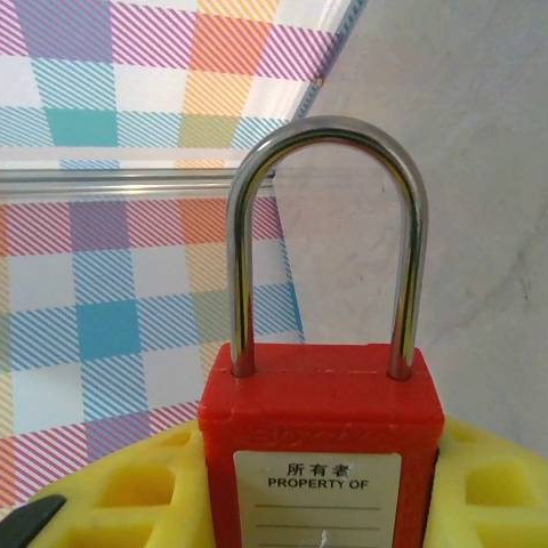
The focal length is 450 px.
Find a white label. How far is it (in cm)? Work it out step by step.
Pixel: (319, 485)
Edge pixels: (239, 499), (396, 499)
Size in pixels = 396 - 239 = 157 px
True size: about 2.6 cm
Depth = focal length * true size / size in pixels = 450 * 2.6 / 157 = 7.5 cm
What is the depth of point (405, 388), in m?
0.076
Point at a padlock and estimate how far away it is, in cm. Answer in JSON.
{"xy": [323, 458], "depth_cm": 7.3}
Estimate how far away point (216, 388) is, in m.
0.075
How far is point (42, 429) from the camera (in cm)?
61.9
